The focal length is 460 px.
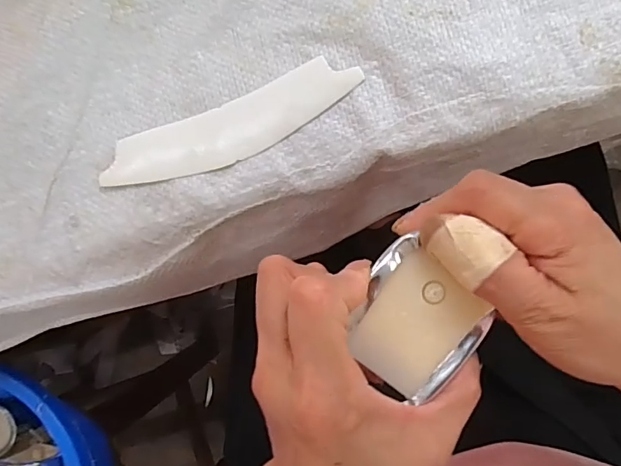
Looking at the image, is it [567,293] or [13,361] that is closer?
[567,293]

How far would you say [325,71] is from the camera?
10.14 inches

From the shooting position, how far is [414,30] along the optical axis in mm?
249

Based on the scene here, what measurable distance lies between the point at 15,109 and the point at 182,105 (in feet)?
0.32

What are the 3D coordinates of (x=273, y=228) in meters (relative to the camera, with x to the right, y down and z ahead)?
(-0.023, -0.003, 0.285)

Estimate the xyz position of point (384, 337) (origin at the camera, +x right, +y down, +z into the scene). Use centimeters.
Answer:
(3.0, 4.2, 18.4)

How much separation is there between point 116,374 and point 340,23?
3.287 ft

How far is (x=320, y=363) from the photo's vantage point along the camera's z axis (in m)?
0.15

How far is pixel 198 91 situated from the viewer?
26.9cm

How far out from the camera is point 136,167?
0.885 ft

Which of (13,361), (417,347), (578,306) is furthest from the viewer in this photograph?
(13,361)

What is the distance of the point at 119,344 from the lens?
3.338ft

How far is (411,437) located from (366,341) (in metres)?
0.04

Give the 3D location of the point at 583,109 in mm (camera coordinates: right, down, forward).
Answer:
(149, -67, 245)

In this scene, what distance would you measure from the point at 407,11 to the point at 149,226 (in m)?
0.19

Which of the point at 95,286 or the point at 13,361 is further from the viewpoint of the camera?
the point at 13,361

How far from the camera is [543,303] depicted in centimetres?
15.8

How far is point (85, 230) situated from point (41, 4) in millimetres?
137

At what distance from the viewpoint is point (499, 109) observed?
24.3cm

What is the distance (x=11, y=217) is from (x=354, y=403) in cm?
23.2

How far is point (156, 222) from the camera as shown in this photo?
0.871 feet

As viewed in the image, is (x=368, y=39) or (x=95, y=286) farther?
(x=95, y=286)

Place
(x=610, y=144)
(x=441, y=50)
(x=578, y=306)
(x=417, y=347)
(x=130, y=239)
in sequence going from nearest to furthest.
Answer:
1. (x=578, y=306)
2. (x=417, y=347)
3. (x=441, y=50)
4. (x=130, y=239)
5. (x=610, y=144)
